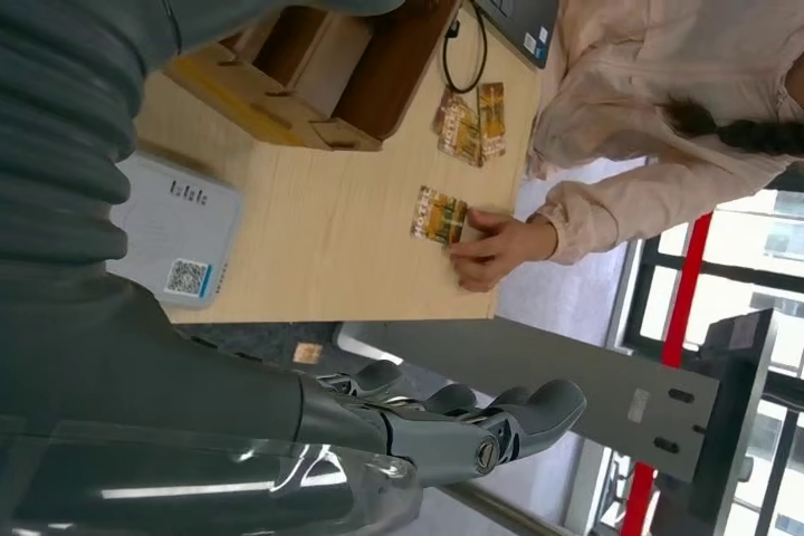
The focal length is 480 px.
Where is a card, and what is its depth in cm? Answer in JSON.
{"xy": [437, 216], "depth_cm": 52.9}
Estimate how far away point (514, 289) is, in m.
2.180
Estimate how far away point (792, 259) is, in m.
2.960
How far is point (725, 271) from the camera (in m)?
3.085
